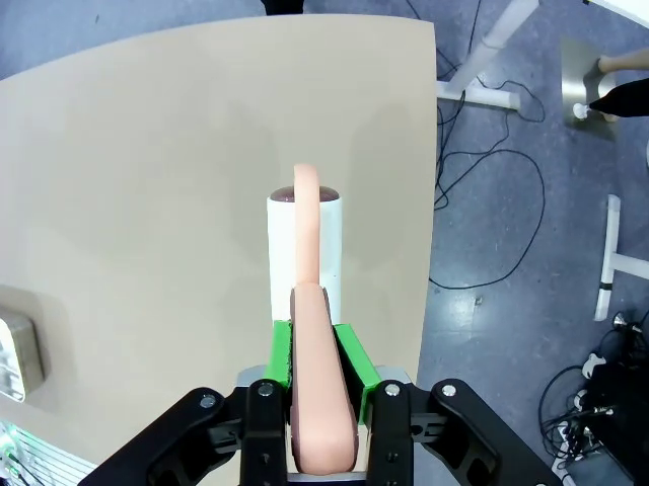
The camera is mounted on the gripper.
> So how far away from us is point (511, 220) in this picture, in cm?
115.1 cm
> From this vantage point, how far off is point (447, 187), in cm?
115.9 cm
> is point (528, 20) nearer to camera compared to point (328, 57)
no
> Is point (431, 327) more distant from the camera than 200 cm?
no
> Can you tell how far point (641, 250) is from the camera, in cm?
110.3 cm
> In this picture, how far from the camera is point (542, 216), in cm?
113.7 cm
